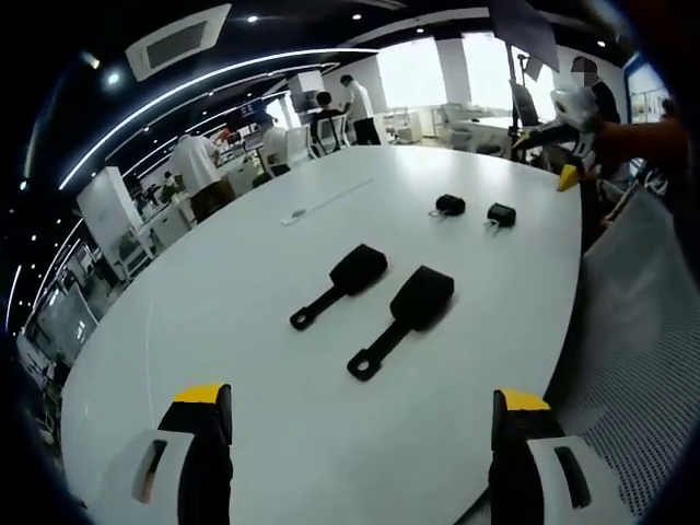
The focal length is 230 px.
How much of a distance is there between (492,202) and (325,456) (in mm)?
531

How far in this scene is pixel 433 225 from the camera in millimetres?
404

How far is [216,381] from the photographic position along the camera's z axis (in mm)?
255

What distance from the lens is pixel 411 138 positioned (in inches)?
147.10

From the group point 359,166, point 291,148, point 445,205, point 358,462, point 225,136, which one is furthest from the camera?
point 225,136

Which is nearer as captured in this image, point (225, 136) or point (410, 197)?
point (410, 197)

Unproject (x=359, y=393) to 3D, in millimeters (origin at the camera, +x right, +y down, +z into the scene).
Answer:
(-3, 119, 221)

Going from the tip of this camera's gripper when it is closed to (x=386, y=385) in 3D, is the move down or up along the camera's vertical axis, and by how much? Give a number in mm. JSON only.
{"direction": "down", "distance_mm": 52}

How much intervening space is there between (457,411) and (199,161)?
3.00 meters

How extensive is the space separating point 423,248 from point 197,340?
0.41 meters

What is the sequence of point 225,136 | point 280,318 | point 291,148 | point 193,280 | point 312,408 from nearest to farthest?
point 312,408, point 280,318, point 193,280, point 291,148, point 225,136

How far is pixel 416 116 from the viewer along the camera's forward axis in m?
3.49

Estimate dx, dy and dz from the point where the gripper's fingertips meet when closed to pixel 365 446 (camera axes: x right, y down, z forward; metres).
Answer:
(0.000, 0.100, 0.062)

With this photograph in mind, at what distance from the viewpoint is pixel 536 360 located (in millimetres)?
192

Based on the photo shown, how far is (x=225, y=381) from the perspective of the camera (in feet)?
0.83

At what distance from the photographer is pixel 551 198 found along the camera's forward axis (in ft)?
1.35

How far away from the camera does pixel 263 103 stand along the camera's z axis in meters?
3.69

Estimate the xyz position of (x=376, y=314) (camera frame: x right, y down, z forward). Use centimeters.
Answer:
(1.8, 4.5, 29.0)

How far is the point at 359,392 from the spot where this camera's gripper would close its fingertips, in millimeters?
122

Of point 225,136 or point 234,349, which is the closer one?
point 234,349

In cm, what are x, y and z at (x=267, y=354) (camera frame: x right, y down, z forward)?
(-12.4, 10.0, 27.5)

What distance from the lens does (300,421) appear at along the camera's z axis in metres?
0.20

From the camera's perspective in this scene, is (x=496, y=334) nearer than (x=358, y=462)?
No

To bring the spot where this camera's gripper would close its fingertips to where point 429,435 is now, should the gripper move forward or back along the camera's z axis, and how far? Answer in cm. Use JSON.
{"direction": "forward", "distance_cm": 5.8}

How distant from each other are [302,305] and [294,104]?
5037 millimetres

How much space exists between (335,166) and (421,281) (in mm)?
743

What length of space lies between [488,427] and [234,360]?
0.32 m
